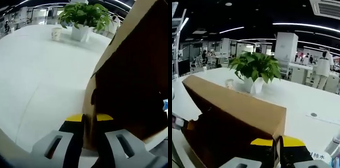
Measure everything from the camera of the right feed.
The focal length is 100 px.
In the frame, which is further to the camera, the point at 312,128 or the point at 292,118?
the point at 292,118

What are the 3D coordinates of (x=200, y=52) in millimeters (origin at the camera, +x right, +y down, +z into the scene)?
(-3603, -1983, 5220)

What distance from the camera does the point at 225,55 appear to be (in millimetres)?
5386

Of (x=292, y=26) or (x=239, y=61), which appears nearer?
(x=239, y=61)

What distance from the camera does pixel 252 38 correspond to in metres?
5.69

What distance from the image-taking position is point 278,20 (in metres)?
3.50

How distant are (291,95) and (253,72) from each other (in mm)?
361

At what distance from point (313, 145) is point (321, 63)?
100.77 inches

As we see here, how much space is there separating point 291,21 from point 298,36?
2185 millimetres

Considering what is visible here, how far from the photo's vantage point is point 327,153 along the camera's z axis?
0.16m

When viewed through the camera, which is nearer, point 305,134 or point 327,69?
point 305,134

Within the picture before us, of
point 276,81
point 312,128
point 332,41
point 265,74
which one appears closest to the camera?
point 312,128

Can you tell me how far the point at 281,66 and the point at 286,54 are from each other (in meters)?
2.16

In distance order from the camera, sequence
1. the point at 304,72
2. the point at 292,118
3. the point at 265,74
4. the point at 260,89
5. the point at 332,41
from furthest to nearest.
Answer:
the point at 332,41 → the point at 304,72 → the point at 260,89 → the point at 265,74 → the point at 292,118

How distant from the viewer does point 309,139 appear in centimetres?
30.2

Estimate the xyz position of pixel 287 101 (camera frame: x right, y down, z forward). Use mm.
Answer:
(207, 120, 621)

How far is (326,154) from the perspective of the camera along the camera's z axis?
0.523 feet

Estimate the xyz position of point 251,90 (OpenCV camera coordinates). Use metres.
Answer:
(-0.033, 0.049, 0.720)

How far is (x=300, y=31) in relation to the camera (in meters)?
4.51

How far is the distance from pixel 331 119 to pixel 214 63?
562.6cm

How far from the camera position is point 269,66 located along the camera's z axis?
25.97 inches

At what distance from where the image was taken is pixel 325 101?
2.037ft

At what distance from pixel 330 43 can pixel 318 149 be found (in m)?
6.37
